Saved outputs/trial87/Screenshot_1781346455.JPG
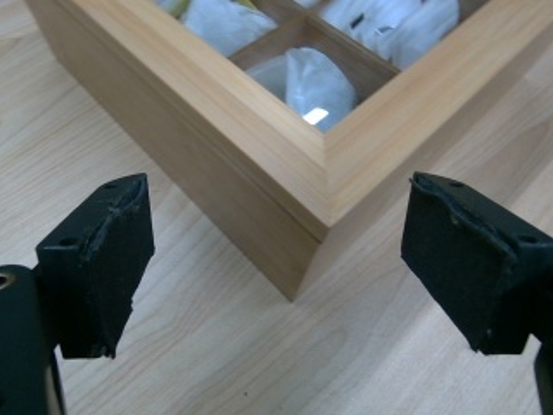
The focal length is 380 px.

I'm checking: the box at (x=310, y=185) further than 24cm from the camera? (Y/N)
N
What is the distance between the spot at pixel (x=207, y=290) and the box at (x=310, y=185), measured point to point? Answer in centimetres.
9.2
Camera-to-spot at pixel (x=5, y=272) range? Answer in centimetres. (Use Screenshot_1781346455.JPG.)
6.8
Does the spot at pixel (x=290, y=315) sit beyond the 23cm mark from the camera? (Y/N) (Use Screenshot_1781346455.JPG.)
N
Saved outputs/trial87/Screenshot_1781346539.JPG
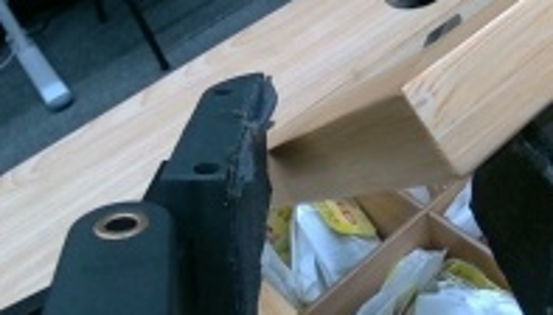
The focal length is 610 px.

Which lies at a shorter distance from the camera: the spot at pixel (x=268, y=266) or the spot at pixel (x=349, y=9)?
spot at pixel (x=268, y=266)
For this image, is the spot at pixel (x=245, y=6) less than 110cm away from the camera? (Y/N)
N
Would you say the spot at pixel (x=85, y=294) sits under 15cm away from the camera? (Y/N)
Y
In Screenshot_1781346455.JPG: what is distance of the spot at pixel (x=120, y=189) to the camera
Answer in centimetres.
9.3
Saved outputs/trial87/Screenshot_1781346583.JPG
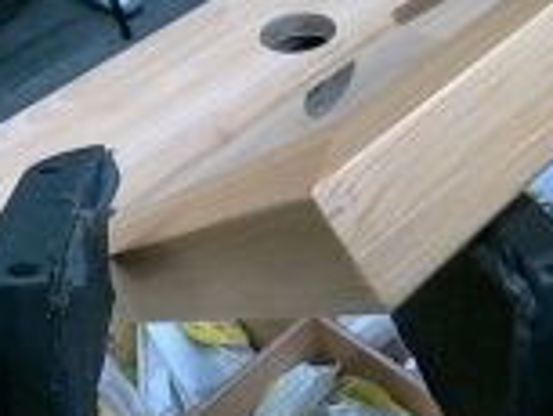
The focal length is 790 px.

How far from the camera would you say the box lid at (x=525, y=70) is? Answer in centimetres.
8.2
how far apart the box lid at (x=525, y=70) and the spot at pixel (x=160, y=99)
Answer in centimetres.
41.5
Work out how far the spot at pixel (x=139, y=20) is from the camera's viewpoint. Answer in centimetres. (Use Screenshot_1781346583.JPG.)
195.2
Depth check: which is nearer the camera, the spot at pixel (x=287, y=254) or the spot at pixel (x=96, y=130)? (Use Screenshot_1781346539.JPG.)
spot at pixel (x=287, y=254)
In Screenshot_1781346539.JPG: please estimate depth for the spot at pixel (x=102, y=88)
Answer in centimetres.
176.0
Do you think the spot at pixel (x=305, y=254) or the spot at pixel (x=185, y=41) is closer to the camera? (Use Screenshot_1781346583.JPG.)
spot at pixel (x=305, y=254)
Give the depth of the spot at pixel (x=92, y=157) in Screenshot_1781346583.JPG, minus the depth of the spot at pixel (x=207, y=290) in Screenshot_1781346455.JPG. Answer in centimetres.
-7.6
